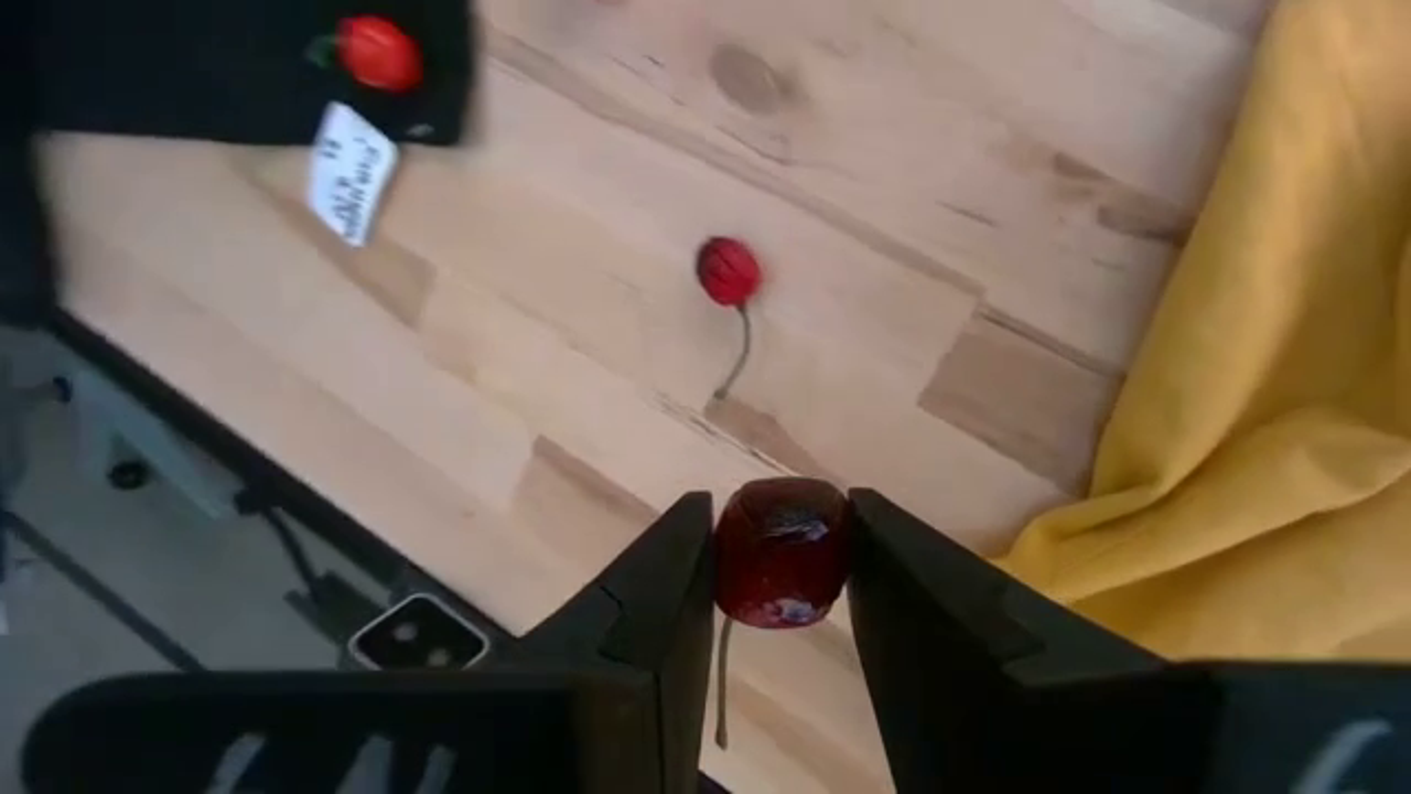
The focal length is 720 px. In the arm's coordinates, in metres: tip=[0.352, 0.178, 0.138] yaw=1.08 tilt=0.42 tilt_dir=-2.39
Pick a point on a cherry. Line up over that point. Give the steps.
Cherry: pixel (777, 550)
Going straight down, the gripper lands at: (783, 522)
Offset right in the image ≈ 0.004 m
Offset up in the image ≈ 0.002 m
Image right, in the arm's axes = (cos(yaw), sin(yaw)) = (cos(1.08), sin(1.08)) = (0.471, 0.882)
Image up, in the arm's axes = (-sin(yaw), cos(yaw)) = (-0.882, 0.471)
Move = offset right × image right + offset up × image up = 0.004 × (0.471, 0.882) + 0.002 × (-0.882, 0.471) = (0.000, 0.004) m
Target = tip + move = (0.352, 0.178) + (0.000, 0.004) = (0.352, 0.182) m
Length of the move = √(0.000² + 0.004²) = 0.004 m
Lined up before the move (within 0.02 m)? 0.004 < 0.02, so yes
